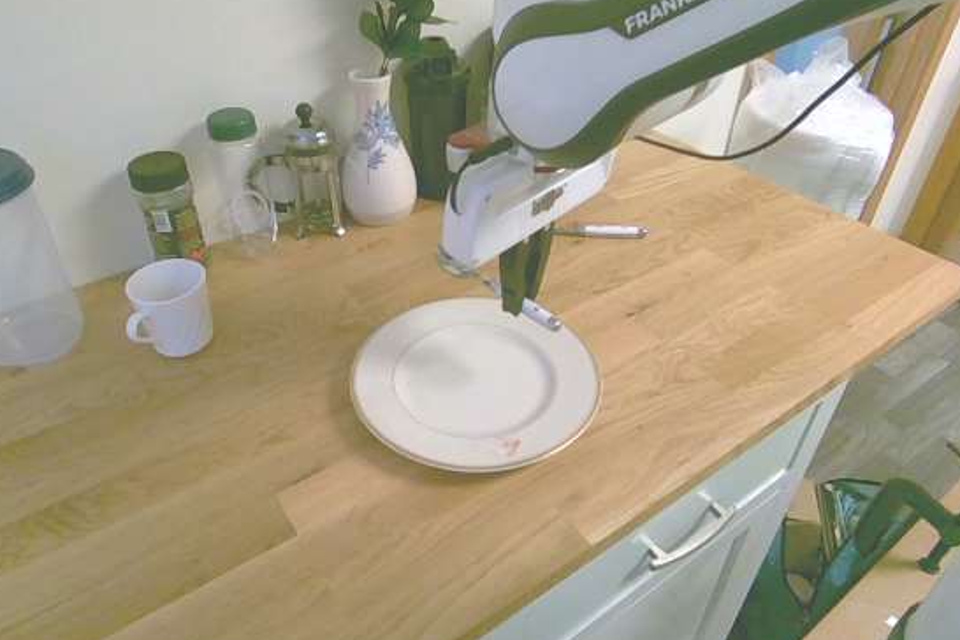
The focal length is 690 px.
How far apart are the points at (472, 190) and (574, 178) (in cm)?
12.9
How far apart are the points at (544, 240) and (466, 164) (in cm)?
14.9
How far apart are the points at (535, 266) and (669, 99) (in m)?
0.26
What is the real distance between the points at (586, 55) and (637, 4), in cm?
3.7
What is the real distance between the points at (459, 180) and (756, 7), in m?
0.25
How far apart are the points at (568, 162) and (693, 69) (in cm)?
9.8
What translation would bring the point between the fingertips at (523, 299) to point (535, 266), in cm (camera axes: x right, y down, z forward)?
0.8, -3.2, -3.2
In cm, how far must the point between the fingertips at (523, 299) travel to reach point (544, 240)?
7.4
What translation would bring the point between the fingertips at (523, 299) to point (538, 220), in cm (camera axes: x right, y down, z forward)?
0.4, -7.0, -8.3
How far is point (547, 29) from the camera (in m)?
0.39
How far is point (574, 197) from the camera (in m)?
0.64
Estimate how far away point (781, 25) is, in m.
0.32
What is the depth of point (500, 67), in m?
0.42
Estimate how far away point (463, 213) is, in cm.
54.9
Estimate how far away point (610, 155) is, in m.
0.65
